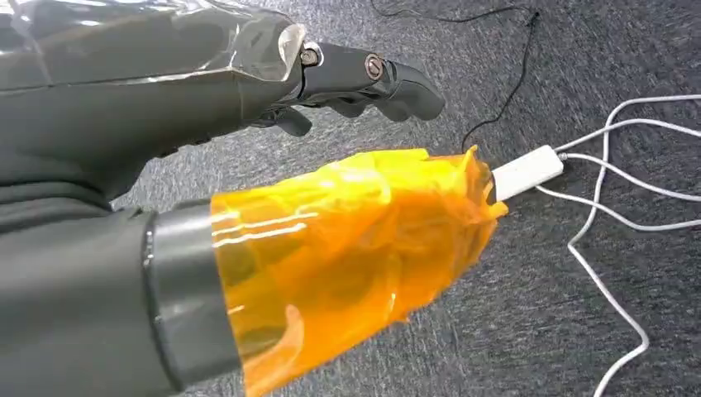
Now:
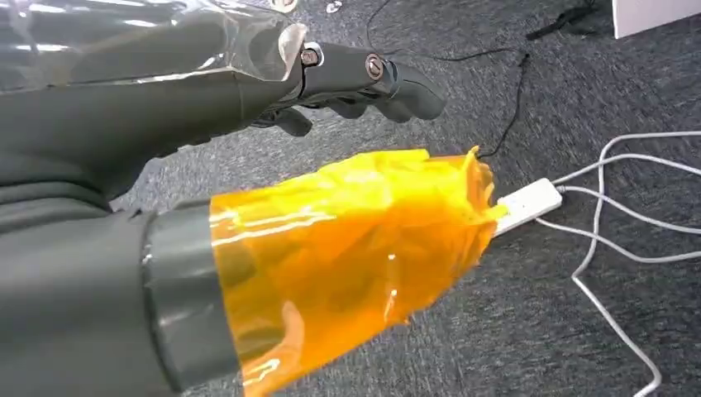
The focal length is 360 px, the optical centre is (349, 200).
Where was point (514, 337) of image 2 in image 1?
[509, 303]
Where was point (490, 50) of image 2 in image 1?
[498, 8]
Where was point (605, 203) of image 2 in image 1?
[608, 170]
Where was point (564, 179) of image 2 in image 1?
[567, 146]
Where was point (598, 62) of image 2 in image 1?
[613, 20]
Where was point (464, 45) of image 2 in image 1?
[470, 3]
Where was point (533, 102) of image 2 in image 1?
[540, 64]
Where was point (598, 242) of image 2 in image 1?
[598, 210]
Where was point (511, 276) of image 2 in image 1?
[509, 244]
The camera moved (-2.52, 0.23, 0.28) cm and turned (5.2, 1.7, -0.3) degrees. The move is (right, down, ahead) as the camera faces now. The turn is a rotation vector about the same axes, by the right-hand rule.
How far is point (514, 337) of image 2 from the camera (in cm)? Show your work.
Match in image 1: (509, 303)
Lens distortion: small
Without the rotation = (509, 303) rotated by (-5.2, -1.7, 0.3) degrees = (500, 339)
Shift in x = 500 − 514 = -14 px
Pixels from centre = 500 − 349 = 151 px
Depth = (focal length × move right − pixels from centre × move ahead) / shift = (360 × (-2.52) − 151 × 0.28) / (-14) = (-907.2 − 42.28) / (-14) = -949.48 / (-14) = 67.8 cm
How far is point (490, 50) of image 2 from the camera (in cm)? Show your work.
Match in image 1: (498, 8)
Lens distortion: small
Without the rotation = (498, 8) rotated by (-5.2, -1.7, 0.3) degrees = (481, 51)
Shift in x = 481 − 490 = -9 px, too small to triangulate
Depth ≈ 105.8 cm
